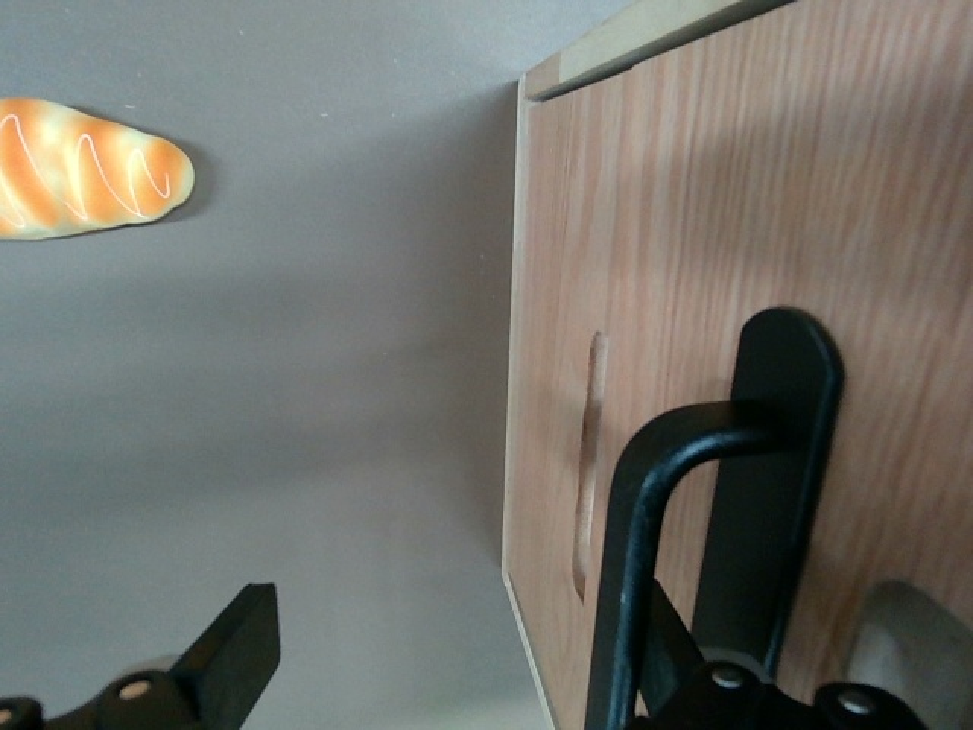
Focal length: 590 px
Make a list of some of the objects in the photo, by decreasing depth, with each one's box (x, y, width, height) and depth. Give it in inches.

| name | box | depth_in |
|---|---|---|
| orange bread | [0, 99, 195, 140] | 10.9 |
| black door handle | [585, 309, 259, 421] | 4.8 |
| wooden cabinet | [503, 0, 470, 730] | 4.5 |

